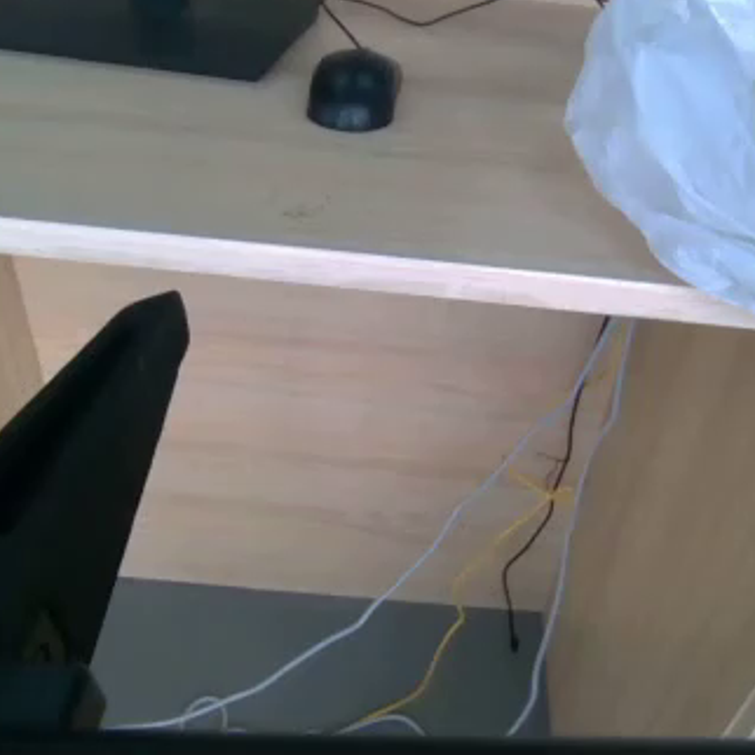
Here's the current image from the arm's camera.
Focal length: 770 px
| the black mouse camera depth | 0.412 meters |
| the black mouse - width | 0.047 meters |
